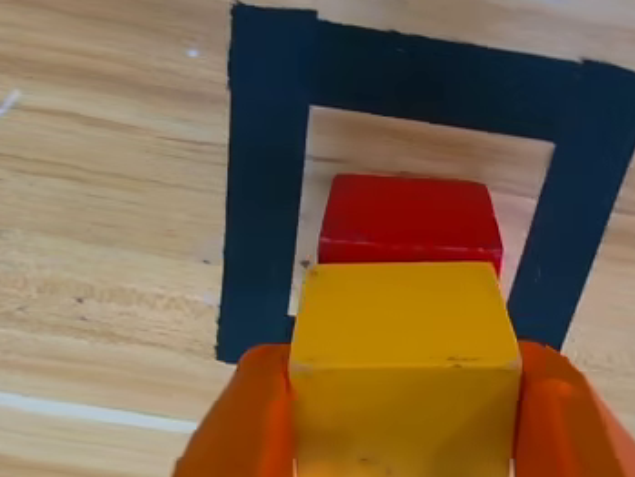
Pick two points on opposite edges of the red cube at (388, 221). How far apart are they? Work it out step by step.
Physical size: about 3.9 cm
Edge pixels: (324, 217), (496, 228)
Size in pixels = sqrt((496 - 324)^2 + (228 - 217)^2) = 172 px
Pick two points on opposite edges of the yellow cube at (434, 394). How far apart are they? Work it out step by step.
Physical size: about 4.0 cm
Edge pixels: (293, 394), (517, 394)
Size in pixels = 517 - 293 = 224 px
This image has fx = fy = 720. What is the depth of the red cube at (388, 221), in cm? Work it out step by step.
Depth = focal length * physical size / size in pixels = 720 * 3.9 / 172 = 16.3 cm
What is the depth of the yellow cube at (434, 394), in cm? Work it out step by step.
Depth = focal length * physical size / size in pixels = 720 * 4.0 / 224 = 12.9 cm
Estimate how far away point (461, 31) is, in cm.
16.6
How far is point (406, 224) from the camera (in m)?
0.163
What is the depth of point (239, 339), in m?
0.216
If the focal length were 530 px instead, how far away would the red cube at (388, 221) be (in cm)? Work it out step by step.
Depth = focal length * physical size / size in pixels = 530 * 3.9 / 172 = 12.0 cm
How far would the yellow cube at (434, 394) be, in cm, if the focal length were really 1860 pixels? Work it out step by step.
Depth = focal length * physical size / size in pixels = 1860 * 4.0 / 224 = 33.2 cm
